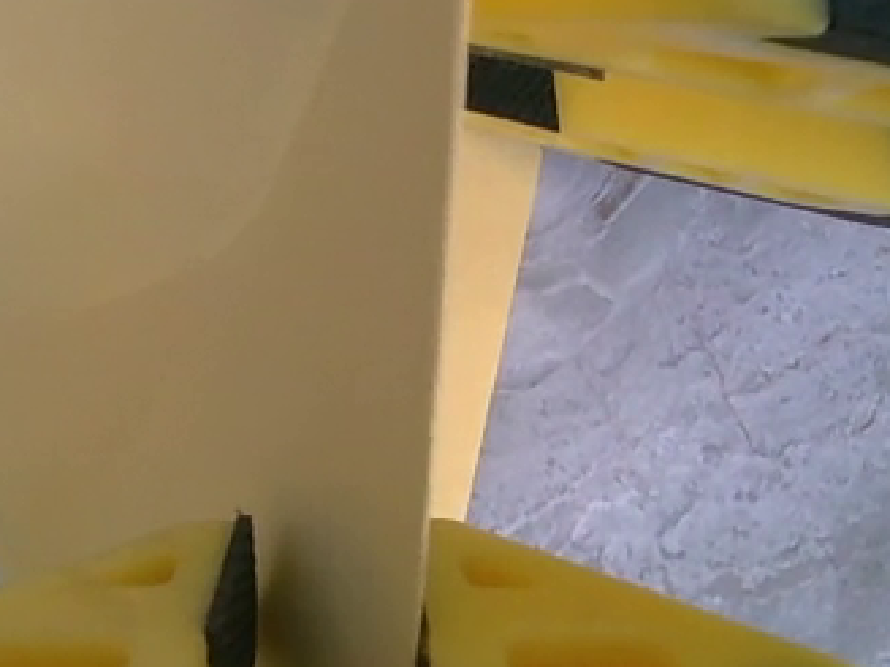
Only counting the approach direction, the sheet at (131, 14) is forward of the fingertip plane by 4.3 centimeters.
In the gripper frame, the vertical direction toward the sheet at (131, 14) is up.
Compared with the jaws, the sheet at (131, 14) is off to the left.
